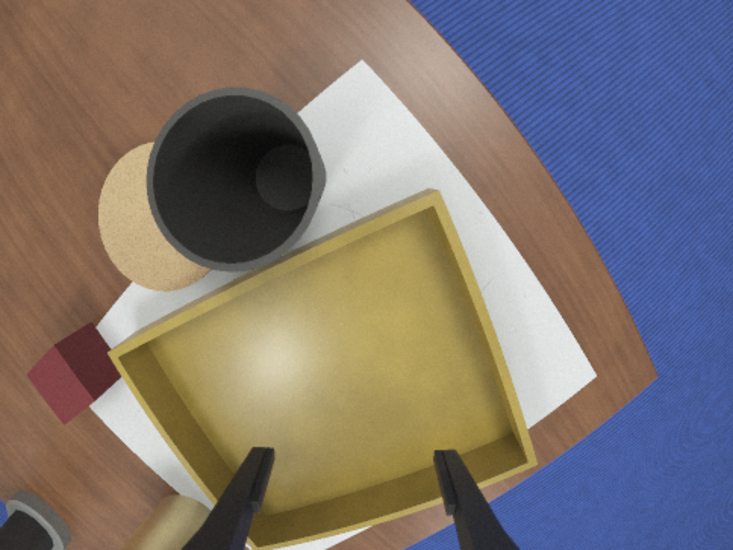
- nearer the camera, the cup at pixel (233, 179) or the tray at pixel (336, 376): the cup
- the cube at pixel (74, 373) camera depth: 226 mm
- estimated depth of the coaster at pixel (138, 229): 248 mm
